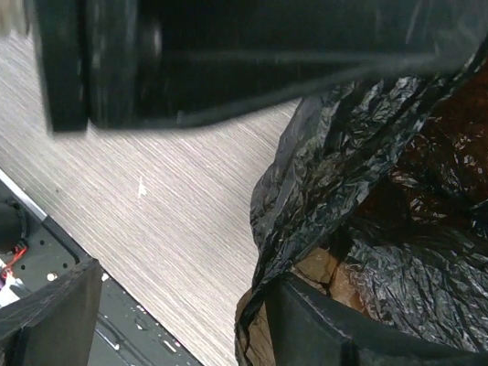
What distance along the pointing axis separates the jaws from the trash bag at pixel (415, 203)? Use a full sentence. Depth-wise, along the approach, the trash bag at pixel (415, 203) lies in front of the fingers by 14.5 centimeters.
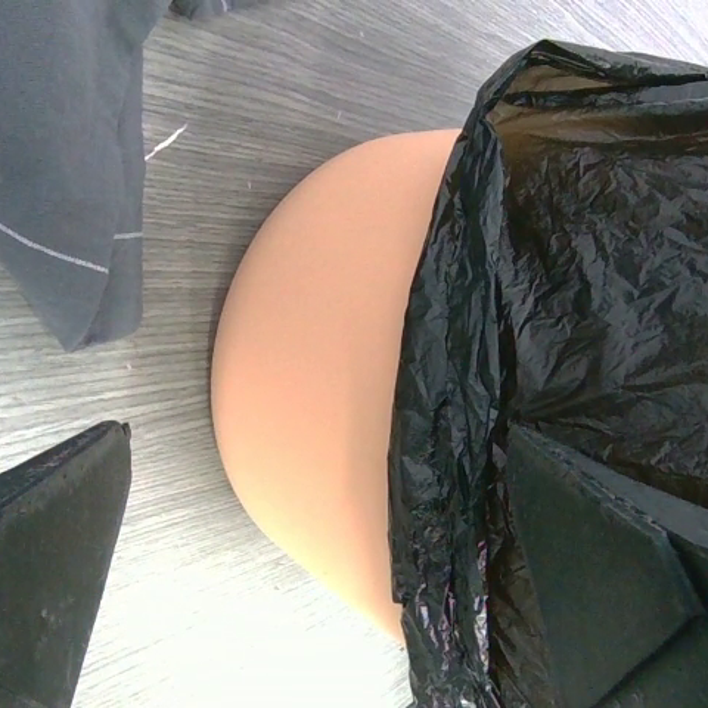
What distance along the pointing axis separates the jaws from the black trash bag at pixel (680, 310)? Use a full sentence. Depth-wise, along the approach, the black trash bag at pixel (680, 310) lies in front of the fingers by 0.7 centimeters.
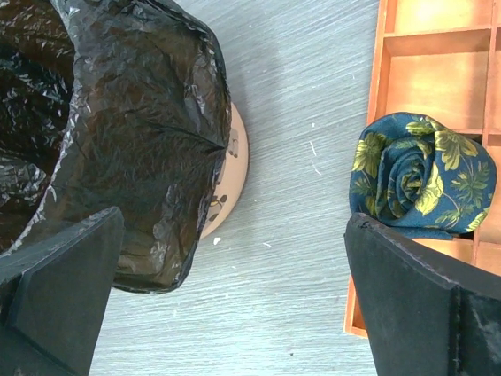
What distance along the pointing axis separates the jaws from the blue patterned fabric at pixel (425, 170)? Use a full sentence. Depth-wise, along the approach, the blue patterned fabric at pixel (425, 170) lies in front of the fingers by 9.7 centimeters.
